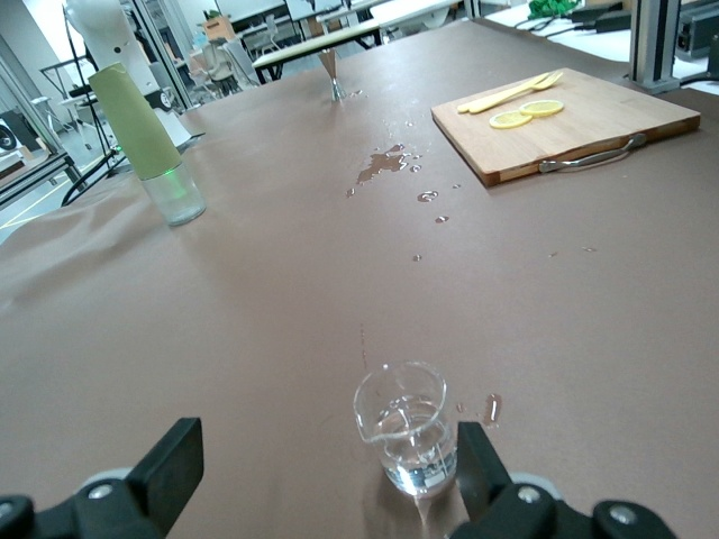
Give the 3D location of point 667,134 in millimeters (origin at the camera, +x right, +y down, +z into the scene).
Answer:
(337, -152, 475)

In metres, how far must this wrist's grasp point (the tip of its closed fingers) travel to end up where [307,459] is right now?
0.124

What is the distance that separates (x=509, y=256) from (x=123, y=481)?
0.340 meters

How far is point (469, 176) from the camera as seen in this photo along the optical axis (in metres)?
0.535

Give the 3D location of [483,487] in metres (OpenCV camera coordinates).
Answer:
(0.033, 0.058, 0.116)

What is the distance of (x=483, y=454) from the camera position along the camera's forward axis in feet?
0.406

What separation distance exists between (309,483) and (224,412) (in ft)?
0.332

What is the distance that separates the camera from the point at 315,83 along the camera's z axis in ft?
4.627

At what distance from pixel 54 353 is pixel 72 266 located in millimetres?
250

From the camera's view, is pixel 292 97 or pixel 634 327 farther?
pixel 292 97

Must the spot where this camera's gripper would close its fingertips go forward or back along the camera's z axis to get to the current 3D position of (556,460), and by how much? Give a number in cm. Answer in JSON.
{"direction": "forward", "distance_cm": 6.4}

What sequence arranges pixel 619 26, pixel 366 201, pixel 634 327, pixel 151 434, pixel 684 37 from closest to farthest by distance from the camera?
1. pixel 634 327
2. pixel 151 434
3. pixel 366 201
4. pixel 684 37
5. pixel 619 26

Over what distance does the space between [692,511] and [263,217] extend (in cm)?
54.3

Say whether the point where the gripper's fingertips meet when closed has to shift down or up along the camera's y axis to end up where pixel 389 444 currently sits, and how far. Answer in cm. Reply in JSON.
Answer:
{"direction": "down", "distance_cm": 2.7}

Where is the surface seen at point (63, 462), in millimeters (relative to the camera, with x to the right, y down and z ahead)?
(-229, 146, 329)

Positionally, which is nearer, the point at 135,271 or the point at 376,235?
the point at 376,235

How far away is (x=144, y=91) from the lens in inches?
42.39

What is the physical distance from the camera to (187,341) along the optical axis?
415 millimetres

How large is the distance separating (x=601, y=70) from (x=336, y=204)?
20.37 inches

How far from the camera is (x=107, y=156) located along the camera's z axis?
42.10 inches

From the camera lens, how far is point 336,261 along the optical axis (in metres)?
0.459

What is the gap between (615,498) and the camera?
206mm

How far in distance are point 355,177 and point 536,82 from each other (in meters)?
0.336

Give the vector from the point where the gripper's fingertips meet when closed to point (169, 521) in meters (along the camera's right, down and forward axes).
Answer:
(-0.045, 0.012, -0.040)

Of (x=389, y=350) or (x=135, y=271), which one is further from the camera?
(x=135, y=271)

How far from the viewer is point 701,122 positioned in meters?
0.482

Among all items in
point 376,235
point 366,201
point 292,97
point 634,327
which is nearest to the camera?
point 634,327
